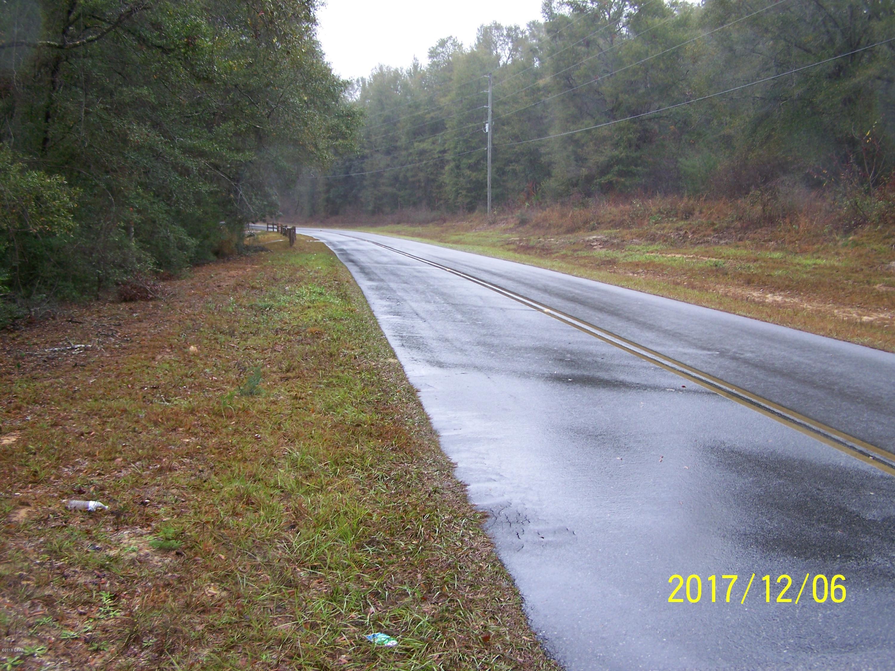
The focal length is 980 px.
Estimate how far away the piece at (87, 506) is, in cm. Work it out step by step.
Opposite edges: (65, 505), (108, 506)
True size ≈ 22.5 cm
Size in pixels = √((108 − 65)² + (506 − 505)²) = 43 px
Distance from the camera = focal length × true size ÷ size in pixels = 980 × 22.5 ÷ 43 = 512.8 cm
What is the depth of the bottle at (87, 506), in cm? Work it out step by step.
Opposite edges: (65, 505), (108, 507)
True size ≈ 22.3 cm
Size in pixels = √((108 − 65)² + (507 − 505)²) = 43 px
Distance from the camera = focal length × true size ÷ size in pixels = 980 × 22.3 ÷ 43 = 508.2 cm
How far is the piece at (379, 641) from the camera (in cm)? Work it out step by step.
Opposite edges: (365, 635), (398, 643)
True size ≈ 12.1 cm
Size in pixels = √((398 − 365)² + (643 − 635)²) = 34 px
Distance from the camera = focal length × true size ÷ size in pixels = 980 × 12.1 ÷ 34 = 348.8 cm
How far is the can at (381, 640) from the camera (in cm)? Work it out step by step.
Opposite edges: (365, 636), (398, 643)
True size ≈ 12.0 cm
Size in pixels = √((398 − 365)² + (643 − 636)²) = 34 px
Distance from the camera = focal length × true size ÷ size in pixels = 980 × 12.0 ÷ 34 = 345.9 cm
